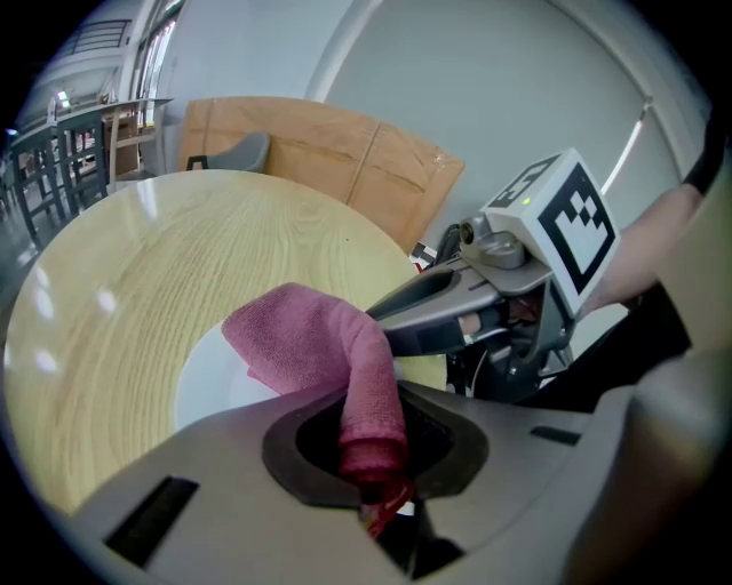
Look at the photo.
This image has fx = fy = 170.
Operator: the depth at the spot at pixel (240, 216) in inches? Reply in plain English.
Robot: In this image, the depth of the spot at pixel (240, 216) is roughly 8.0 in.
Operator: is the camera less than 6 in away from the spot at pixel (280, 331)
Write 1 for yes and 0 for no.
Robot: 1
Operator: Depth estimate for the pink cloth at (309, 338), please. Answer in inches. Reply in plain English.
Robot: The image puts the pink cloth at (309, 338) at a depth of 4.5 in.
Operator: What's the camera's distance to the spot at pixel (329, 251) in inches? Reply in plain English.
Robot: Looking through the camera, the spot at pixel (329, 251) is about 9.2 in away.
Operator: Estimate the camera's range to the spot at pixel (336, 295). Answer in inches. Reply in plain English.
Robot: The spot at pixel (336, 295) lies at roughly 7.2 in from the camera.
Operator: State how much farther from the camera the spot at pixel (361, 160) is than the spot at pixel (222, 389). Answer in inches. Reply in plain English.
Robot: The depth of the spot at pixel (361, 160) exceeds that of the spot at pixel (222, 389) by 23.7 in.
